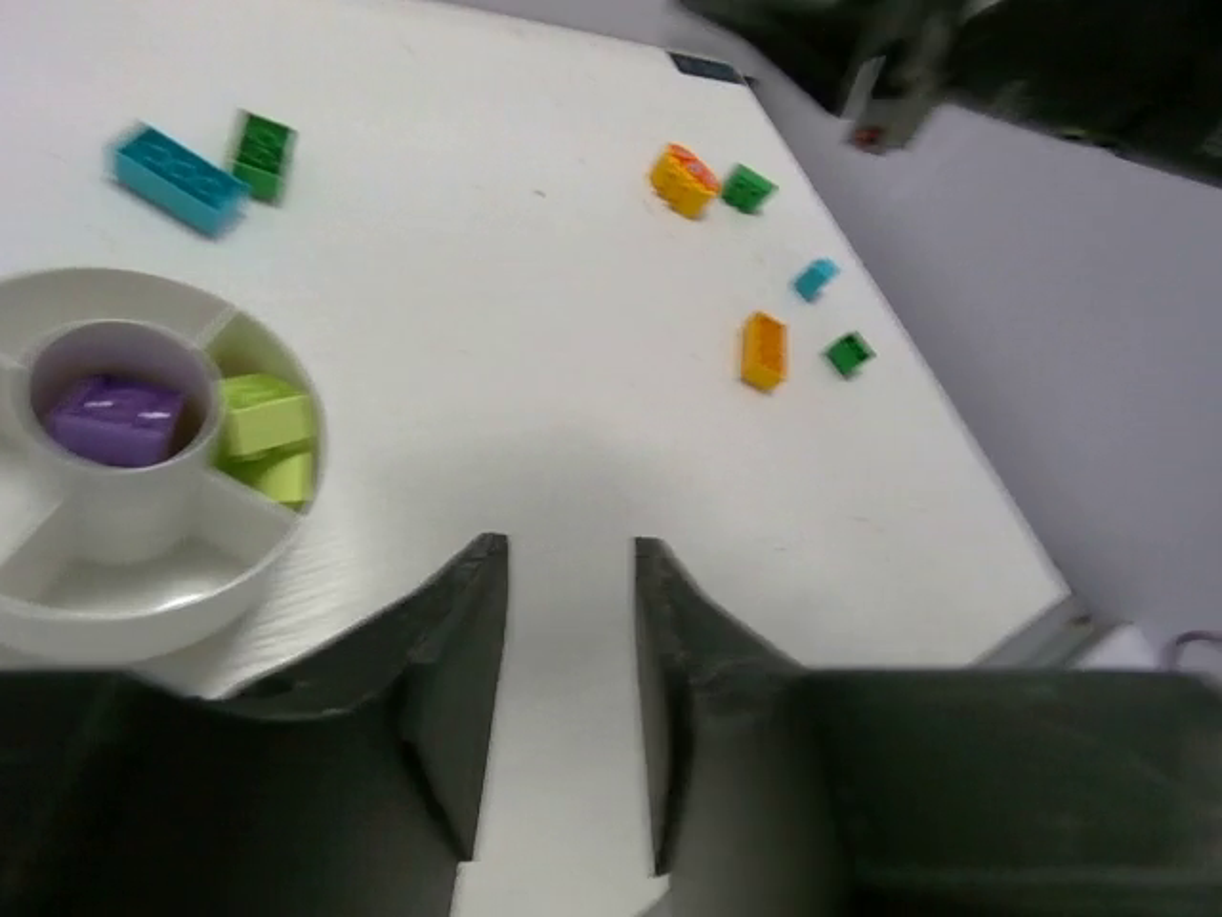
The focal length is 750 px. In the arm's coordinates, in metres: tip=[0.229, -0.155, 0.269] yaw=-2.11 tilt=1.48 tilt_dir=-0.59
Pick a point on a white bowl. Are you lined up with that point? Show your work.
White bowl: at (128, 564)
Where the gripper would land if lowered straight down: (306, 772)
Offset right in the picture ≈ -0.095 m
Offset up in the picture ≈ 0.070 m
Picture right, in the arm's axes = (cos(yaw), sin(yaw)) = (cos(-2.11), sin(-2.11)) = (-0.513, -0.858)
Picture up, in the arm's axes = (-sin(yaw), cos(yaw)) = (0.858, -0.513)
Move = offset right × picture right + offset up × picture up = -0.095 × (-0.513, -0.858) + 0.070 × (0.858, -0.513) = (0.109, 0.046) m
New position = tip + move = (0.229, -0.155) + (0.109, 0.046) = (0.338, -0.109) m
Distance to move = √(0.109² + 0.046²) = 0.118 m
Lined up (within 0.02 m)? 0.118 ≥ 0.02, so no
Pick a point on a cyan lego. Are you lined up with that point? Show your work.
Cyan lego: at (159, 170)
Where the gripper would land if lowered straight down: (306, 772)
Offset right in the picture ≈ -0.153 m
Offset up in the picture ≈ 0.302 m
Picture right, in the arm's axes = (cos(yaw), sin(yaw)) = (cos(-2.11), sin(-2.11)) = (-0.513, -0.858)
Picture up, in the arm's axes = (-sin(yaw), cos(yaw)) = (0.858, -0.513)
Move = offset right × picture right + offset up × picture up = -0.153 × (-0.513, -0.858) + 0.302 × (0.858, -0.513) = (0.338, -0.024) m
New position = tip + move = (0.229, -0.155) + (0.338, -0.024) = (0.567, -0.179) m
Distance to move = √(0.338² + (-0.024)²) = 0.339 m
Lined up (within 0.02 m)? 0.339 ≥ 0.02, so no
